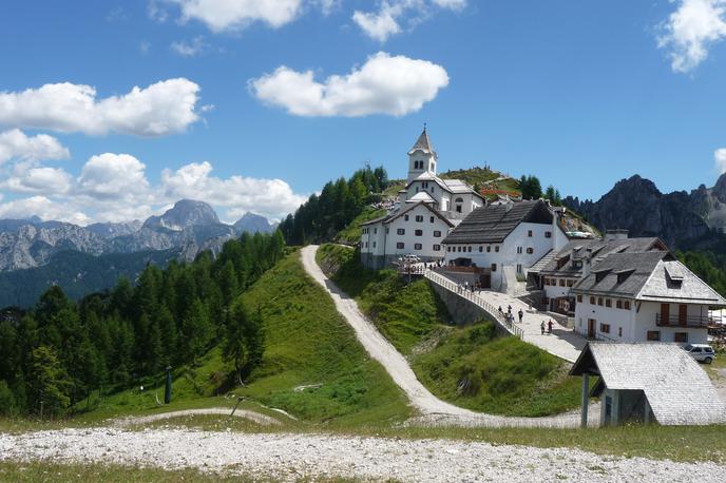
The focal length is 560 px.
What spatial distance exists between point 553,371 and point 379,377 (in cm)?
1762

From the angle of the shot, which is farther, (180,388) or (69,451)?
(180,388)

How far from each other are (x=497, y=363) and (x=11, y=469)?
34.1m

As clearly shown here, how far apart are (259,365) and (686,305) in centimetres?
4553

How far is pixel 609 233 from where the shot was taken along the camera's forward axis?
67500mm

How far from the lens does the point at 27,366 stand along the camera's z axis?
257ft

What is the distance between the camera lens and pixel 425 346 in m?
60.0

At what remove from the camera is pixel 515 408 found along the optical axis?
36.6 metres

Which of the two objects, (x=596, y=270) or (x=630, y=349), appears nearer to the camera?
(x=630, y=349)

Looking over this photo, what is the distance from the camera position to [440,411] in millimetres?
38406

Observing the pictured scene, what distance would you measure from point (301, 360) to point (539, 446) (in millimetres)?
47113

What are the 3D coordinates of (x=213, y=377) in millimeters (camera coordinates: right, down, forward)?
(-19289, 17517, 71938)

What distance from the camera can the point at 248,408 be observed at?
4788 centimetres

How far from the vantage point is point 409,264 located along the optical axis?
76.9 meters

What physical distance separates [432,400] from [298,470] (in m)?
26.7

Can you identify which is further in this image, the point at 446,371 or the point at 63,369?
the point at 63,369

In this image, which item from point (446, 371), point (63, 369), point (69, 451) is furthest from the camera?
point (63, 369)

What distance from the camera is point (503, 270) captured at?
234ft

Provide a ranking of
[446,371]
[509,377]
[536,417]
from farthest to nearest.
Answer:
[446,371] → [509,377] → [536,417]

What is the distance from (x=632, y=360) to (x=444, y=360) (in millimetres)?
27850

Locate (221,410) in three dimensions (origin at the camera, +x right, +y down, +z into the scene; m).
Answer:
(-11.97, 14.29, 46.97)

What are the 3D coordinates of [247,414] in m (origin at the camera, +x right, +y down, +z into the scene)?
(-9.11, 13.69, 43.91)

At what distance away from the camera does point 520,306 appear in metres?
63.4
